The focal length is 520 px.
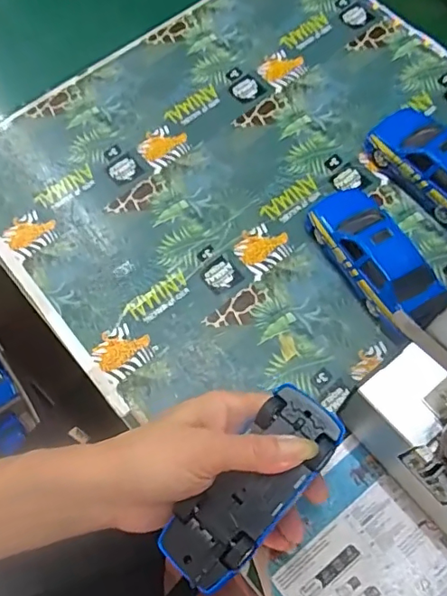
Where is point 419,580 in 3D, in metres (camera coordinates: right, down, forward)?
(0.129, 0.186, 0.333)

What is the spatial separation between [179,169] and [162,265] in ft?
0.328

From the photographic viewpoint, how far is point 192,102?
20.14 inches

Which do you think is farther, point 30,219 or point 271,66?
point 271,66

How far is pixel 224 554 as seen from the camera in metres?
0.295

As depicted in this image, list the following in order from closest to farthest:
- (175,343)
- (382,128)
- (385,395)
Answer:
(385,395), (175,343), (382,128)

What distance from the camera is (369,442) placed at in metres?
0.370

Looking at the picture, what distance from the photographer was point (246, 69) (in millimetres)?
526

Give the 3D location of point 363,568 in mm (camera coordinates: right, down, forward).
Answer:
(94, 181, 337)

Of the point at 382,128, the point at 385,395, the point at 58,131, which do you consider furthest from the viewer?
the point at 58,131

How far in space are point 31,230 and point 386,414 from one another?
1.090ft

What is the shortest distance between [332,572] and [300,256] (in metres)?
0.240

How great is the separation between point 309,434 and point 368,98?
1.119 feet

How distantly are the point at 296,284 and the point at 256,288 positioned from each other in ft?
0.107

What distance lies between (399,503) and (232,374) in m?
0.149

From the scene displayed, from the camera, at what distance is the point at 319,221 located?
42.5 cm

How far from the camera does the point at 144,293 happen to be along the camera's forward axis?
429 mm

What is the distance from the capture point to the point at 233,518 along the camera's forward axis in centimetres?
30.2

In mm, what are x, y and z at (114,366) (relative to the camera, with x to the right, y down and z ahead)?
(-85, 54, 404)

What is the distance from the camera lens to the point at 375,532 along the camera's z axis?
347 mm

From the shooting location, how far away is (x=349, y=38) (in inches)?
21.25

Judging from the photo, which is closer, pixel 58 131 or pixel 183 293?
pixel 183 293

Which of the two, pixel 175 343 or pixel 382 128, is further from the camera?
pixel 382 128
